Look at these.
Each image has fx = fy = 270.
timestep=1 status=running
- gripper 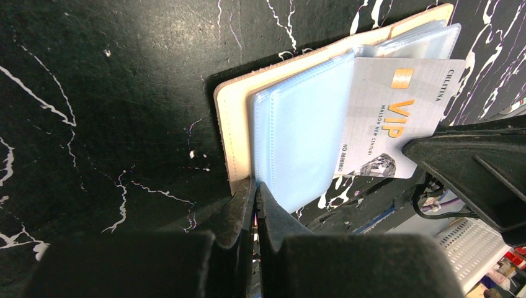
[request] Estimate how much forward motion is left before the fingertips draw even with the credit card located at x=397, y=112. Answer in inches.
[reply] 1.2 inches.
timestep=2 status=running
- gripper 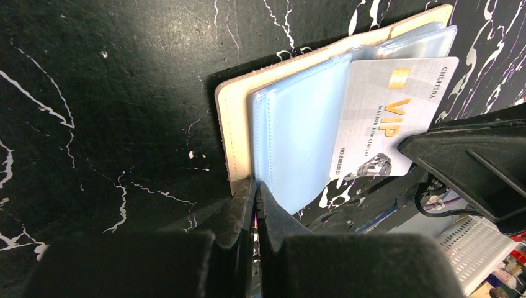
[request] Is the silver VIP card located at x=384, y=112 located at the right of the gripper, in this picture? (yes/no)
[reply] Yes.
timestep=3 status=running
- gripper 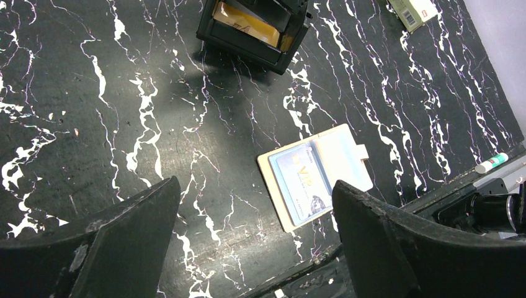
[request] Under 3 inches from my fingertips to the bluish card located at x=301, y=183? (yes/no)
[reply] No.
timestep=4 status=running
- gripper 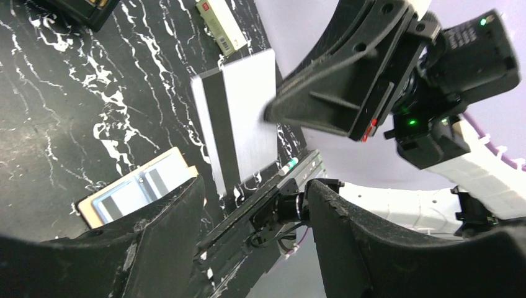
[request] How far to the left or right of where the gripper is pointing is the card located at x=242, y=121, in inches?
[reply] Left 0.3 inches.
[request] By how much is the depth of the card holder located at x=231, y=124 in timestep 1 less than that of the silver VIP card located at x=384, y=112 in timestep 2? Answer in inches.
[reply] 1.4 inches.
